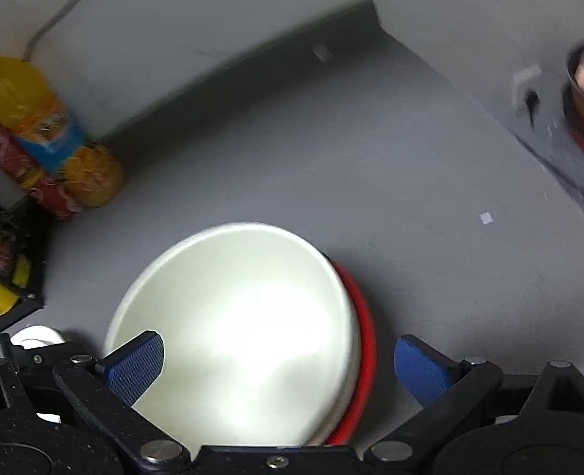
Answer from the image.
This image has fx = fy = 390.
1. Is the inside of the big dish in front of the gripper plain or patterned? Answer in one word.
Plain
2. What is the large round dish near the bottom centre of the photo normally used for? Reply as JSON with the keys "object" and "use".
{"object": "bowl", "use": "holding or serving food"}
3. From where this photo was taken, how far away is the spot at <41, 126>?
40 cm
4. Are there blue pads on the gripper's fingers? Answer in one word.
Yes
